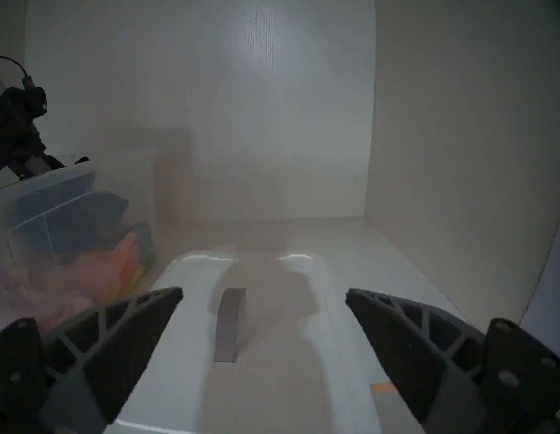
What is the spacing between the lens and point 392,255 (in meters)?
0.525

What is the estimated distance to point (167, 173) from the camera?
66.6cm

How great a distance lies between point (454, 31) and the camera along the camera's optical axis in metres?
0.315

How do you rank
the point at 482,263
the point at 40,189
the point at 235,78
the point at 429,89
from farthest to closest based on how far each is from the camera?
the point at 235,78
the point at 429,89
the point at 482,263
the point at 40,189

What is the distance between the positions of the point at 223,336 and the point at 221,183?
471mm

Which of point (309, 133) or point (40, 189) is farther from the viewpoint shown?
point (309, 133)

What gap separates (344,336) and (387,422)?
4.37 inches

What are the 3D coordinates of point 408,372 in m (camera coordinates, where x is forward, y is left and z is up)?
(0.070, -0.039, -0.047)

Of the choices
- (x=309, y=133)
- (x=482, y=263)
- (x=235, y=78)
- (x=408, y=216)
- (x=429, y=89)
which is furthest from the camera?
(x=309, y=133)

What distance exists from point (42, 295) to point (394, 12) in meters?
0.769

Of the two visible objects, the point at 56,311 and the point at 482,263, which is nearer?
the point at 56,311

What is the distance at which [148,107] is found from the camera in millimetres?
601

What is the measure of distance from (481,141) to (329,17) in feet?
1.541

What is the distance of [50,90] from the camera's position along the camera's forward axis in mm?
554

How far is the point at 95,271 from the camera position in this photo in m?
0.327

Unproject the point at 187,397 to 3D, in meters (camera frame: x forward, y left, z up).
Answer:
(0.226, 0.092, -0.181)

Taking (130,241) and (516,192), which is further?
(130,241)

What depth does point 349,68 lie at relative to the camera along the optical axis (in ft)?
1.960

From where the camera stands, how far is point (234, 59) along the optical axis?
57.6cm

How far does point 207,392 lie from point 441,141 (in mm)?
478

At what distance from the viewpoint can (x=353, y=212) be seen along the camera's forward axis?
740 mm

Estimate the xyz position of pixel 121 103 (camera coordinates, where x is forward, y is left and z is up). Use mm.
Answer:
(591, 406, 295)

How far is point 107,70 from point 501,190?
83.6 cm
